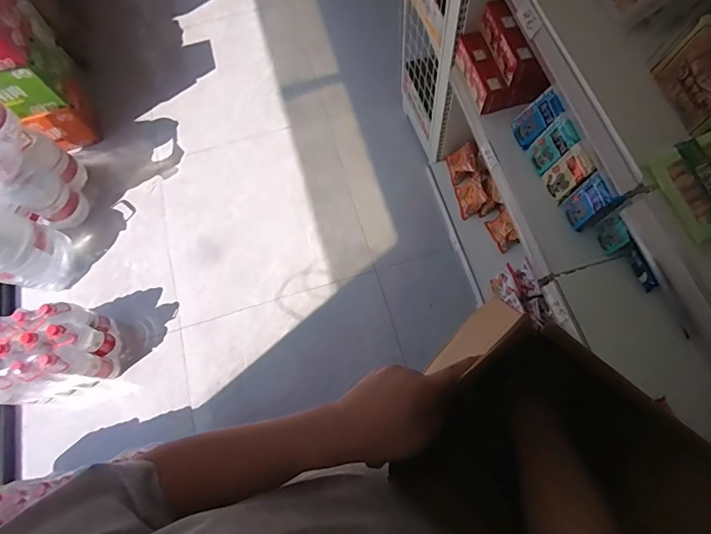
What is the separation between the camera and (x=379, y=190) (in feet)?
6.01

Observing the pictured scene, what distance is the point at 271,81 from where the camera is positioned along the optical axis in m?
2.07

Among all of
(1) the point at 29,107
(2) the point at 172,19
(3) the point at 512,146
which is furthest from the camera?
(2) the point at 172,19

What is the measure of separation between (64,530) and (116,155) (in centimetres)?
196.9

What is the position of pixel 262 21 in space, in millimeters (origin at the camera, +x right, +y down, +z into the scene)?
(-473, -1259, 2211)

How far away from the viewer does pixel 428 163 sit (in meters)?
1.78

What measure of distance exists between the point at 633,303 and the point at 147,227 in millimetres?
1821

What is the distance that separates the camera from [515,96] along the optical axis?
1.12m

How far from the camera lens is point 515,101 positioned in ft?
3.73

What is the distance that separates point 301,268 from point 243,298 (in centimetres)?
26.8

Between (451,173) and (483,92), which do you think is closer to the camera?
(483,92)

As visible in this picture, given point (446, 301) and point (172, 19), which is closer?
point (446, 301)

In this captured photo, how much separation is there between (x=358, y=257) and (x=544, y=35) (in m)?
1.12

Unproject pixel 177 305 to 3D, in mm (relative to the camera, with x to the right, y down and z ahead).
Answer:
(-702, 152, 1732)

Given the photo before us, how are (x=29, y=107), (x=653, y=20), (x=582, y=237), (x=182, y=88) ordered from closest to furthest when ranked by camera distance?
1. (x=653, y=20)
2. (x=582, y=237)
3. (x=29, y=107)
4. (x=182, y=88)

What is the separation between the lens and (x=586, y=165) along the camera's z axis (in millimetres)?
976

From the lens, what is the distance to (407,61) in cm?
175.7

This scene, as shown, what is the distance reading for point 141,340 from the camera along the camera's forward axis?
167.8 cm

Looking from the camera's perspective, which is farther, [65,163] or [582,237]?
[65,163]

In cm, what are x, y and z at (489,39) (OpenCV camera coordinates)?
(37.8, -63.6, 115.9)

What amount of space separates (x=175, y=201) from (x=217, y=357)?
2.406ft

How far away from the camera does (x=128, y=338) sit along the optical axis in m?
1.68

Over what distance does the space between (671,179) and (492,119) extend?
2.178 ft
